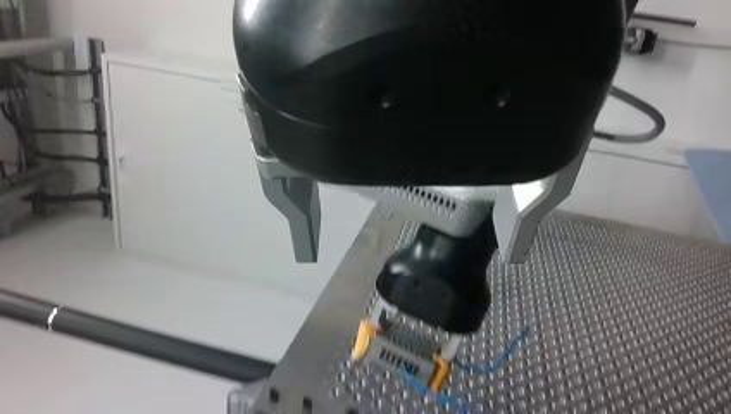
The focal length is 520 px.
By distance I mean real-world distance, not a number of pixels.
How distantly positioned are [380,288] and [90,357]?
1.35 m

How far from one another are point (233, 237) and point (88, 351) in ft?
1.77

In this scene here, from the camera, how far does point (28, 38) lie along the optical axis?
1.79 meters

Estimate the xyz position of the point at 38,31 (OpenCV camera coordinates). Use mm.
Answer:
(-1169, -673, 1840)

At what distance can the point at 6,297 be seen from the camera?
0.57 meters

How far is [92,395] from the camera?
50.84 inches

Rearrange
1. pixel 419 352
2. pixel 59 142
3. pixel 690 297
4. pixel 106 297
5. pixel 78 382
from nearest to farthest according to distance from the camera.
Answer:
pixel 419 352, pixel 690 297, pixel 78 382, pixel 106 297, pixel 59 142

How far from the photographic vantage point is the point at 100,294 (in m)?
1.66

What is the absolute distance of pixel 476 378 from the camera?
0.52 metres

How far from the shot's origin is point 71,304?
5.213ft

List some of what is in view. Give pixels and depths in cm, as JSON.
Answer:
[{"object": "connector", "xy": [406, 356], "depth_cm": 33.7}]

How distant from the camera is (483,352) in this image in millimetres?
566

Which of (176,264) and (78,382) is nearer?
(78,382)

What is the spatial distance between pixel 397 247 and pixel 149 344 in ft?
1.17

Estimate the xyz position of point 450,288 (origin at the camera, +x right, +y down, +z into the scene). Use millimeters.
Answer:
(47, 39, 310)

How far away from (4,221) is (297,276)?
1096mm

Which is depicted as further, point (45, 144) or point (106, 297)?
point (45, 144)

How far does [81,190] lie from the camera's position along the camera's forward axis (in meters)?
2.08
